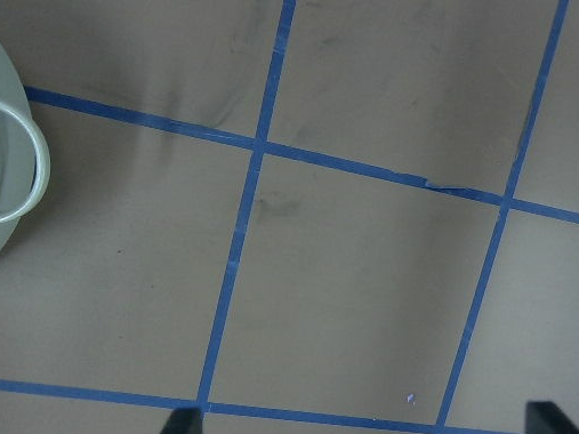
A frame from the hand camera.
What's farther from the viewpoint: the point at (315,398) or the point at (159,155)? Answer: point at (315,398)
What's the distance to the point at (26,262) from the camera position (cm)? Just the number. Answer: 42.9
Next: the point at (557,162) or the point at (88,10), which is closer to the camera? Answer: point at (88,10)
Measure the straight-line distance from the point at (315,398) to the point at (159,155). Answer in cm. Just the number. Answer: 26.0
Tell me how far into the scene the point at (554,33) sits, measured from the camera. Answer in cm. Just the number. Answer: 45.5
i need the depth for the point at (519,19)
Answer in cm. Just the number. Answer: 44.8
